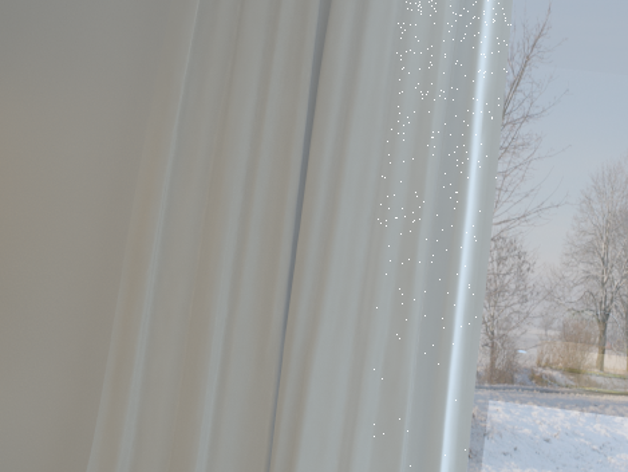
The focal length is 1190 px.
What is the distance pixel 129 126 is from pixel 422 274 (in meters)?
0.72

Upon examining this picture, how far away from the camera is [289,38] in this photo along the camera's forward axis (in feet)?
8.16

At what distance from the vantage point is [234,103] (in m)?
2.49

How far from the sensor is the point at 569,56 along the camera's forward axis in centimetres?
256

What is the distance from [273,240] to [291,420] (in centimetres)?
36

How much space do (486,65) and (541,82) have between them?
0.18m

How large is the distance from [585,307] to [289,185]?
0.69 metres

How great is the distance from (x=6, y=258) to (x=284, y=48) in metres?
0.75

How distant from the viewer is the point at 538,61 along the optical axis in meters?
2.57

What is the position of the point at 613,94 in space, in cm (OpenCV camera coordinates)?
(66, -31, 254)

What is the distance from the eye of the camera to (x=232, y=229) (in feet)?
8.14

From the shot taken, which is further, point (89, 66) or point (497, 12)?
point (89, 66)

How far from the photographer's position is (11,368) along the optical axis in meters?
2.63

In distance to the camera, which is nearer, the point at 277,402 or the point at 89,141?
the point at 277,402

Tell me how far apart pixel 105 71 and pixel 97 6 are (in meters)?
0.15

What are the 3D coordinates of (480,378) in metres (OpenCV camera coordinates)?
(0.36, 0.31, 2.58)

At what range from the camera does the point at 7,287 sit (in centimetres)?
264

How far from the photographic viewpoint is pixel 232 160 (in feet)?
8.13

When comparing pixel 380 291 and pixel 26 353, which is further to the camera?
pixel 26 353

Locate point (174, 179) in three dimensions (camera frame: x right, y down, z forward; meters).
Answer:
(-0.29, -0.12, 2.53)

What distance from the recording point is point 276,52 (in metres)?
2.48
